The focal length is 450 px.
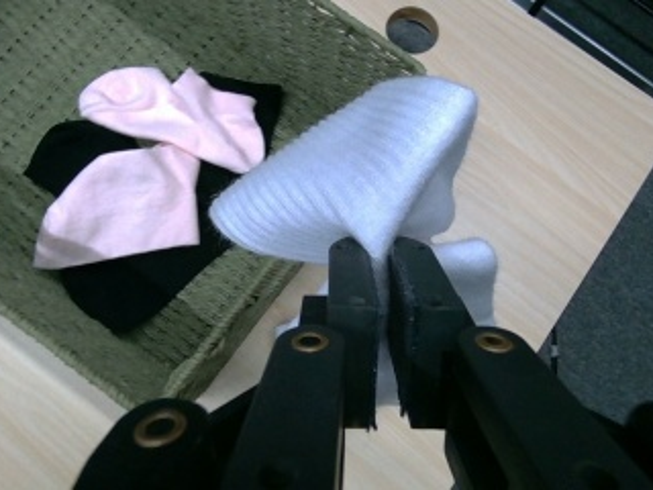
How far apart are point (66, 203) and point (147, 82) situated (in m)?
0.124

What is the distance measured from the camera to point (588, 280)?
1045 mm

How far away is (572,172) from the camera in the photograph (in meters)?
0.387

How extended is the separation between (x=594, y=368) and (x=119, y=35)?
3.690 ft

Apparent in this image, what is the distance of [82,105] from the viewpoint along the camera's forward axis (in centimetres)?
37.1

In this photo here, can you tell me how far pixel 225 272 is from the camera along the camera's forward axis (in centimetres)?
35.9

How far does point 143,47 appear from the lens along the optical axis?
0.394 m

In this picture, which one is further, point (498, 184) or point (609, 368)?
point (609, 368)

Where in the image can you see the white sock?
(356, 184)

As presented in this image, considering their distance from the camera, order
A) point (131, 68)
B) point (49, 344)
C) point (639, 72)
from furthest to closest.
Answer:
point (639, 72)
point (131, 68)
point (49, 344)

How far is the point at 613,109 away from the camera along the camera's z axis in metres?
0.400

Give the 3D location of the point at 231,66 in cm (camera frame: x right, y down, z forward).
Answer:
(-8.3, -15.7, 39.2)

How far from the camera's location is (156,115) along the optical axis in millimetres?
369

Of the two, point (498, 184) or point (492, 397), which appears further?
point (498, 184)

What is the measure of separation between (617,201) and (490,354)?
398 millimetres

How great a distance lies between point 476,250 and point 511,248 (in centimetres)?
28.3

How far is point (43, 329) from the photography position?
0.245 metres

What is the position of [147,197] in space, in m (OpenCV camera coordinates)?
(-0.136, -0.037, 0.343)
